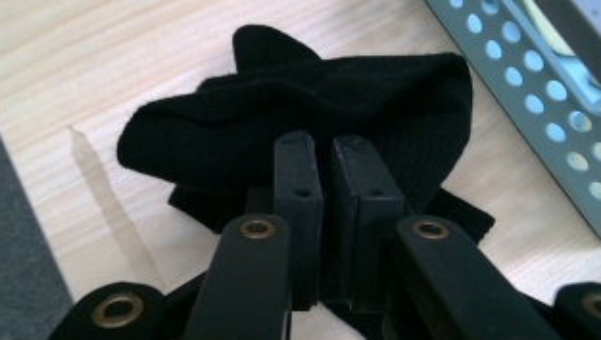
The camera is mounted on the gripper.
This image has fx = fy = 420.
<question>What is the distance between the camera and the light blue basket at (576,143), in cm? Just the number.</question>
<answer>17.4</answer>
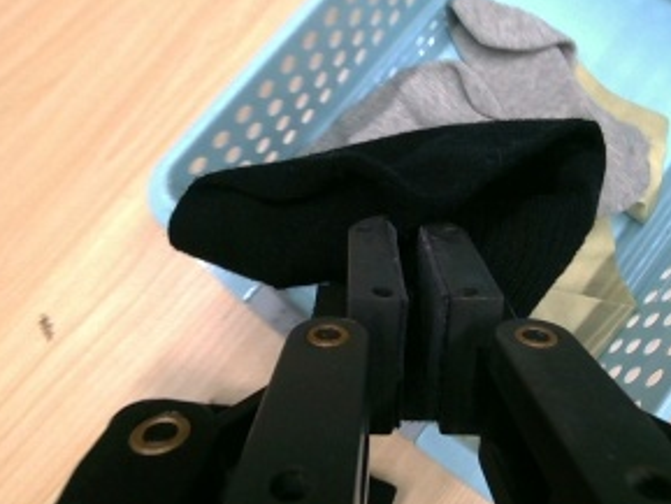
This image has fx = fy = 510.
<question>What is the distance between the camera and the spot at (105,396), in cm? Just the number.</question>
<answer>27.8</answer>
